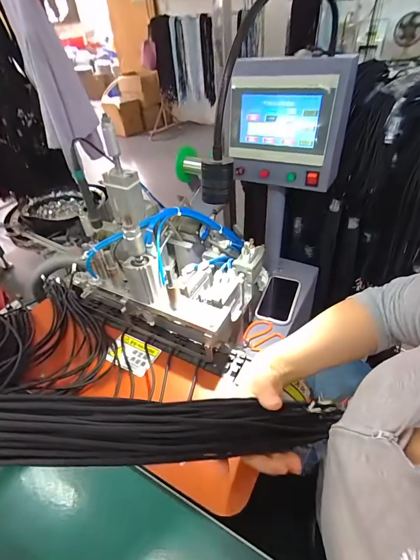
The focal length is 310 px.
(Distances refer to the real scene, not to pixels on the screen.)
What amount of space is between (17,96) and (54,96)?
0.664ft

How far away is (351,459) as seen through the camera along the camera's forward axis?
0.841ft

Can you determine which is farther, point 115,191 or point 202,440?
point 115,191

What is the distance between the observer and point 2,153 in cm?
197.2

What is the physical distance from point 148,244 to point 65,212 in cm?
60.6

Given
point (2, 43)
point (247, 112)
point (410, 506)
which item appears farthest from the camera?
point (2, 43)

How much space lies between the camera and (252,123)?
0.61 meters

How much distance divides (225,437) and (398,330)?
0.25 m

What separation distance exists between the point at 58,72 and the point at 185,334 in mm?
1818

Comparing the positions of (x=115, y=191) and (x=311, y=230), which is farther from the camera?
(x=311, y=230)

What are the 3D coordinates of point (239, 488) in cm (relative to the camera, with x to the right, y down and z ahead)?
(3.3, 23.5, 35.0)

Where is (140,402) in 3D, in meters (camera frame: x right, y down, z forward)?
(-0.063, 0.110, 0.280)

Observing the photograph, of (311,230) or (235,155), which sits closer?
(235,155)

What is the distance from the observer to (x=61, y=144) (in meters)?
1.90

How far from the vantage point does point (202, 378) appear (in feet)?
1.52

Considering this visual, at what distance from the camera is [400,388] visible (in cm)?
26.5

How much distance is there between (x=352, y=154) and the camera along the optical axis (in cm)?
67.3

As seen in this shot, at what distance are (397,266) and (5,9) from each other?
2.05m

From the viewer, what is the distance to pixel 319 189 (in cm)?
62.4

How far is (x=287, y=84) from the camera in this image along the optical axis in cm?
54.2

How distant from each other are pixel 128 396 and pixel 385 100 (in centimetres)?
71.4

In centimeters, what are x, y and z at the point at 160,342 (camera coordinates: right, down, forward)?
(-8.3, 10.5, 52.0)

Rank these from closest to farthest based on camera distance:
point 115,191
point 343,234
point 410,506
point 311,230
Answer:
point 410,506 < point 115,191 < point 343,234 < point 311,230
